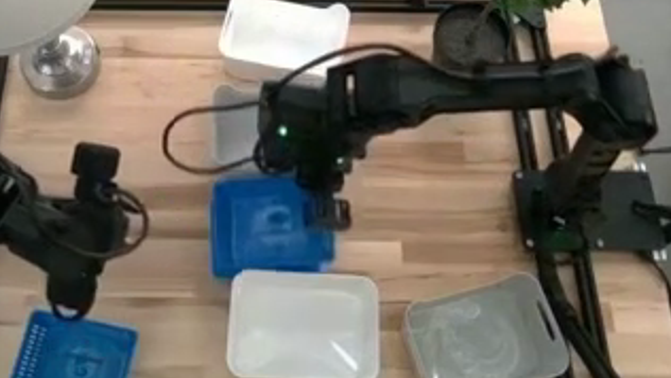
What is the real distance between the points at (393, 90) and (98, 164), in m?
0.340
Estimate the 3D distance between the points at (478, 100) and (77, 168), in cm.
44.9
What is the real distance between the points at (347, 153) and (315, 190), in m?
0.071
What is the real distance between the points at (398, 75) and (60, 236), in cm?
36.2
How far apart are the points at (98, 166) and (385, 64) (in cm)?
33.9
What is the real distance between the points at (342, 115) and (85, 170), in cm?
30.2
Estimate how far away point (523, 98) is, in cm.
65.2
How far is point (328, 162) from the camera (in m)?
0.783
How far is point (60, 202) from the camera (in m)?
0.730
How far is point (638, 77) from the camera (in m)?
0.687
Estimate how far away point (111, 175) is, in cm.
77.5
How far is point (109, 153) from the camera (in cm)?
77.4
